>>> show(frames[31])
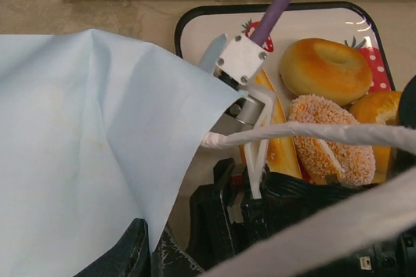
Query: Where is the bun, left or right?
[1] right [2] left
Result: [1]
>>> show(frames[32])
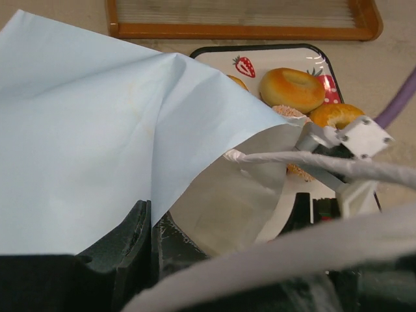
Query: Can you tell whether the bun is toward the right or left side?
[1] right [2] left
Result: [1]
